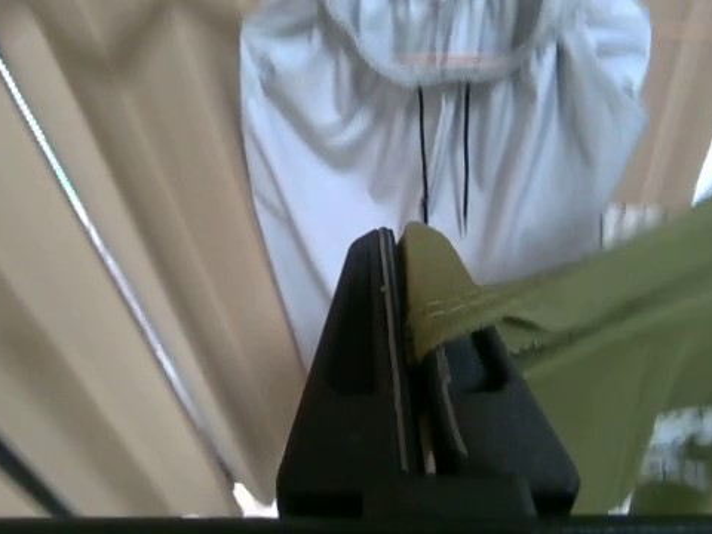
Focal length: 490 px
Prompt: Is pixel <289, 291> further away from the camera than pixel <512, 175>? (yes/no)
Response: Yes

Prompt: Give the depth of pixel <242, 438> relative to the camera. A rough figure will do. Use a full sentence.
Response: The image puts pixel <242, 438> at a depth of 915 mm.

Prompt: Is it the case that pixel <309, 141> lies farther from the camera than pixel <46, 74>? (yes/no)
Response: Yes

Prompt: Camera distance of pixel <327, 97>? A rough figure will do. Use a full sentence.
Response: Pixel <327, 97> sits 562 mm from the camera.

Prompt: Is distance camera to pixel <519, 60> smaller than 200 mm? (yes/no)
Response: No

